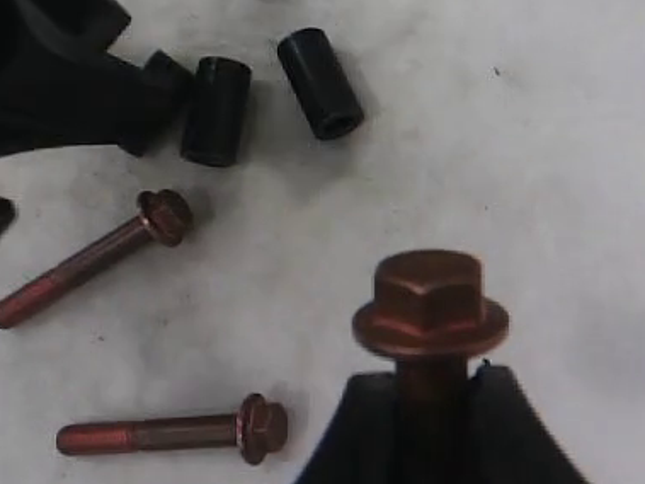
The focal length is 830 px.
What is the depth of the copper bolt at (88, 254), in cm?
25.5
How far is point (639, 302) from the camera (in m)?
0.238
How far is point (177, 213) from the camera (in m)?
0.259
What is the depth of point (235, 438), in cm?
24.4
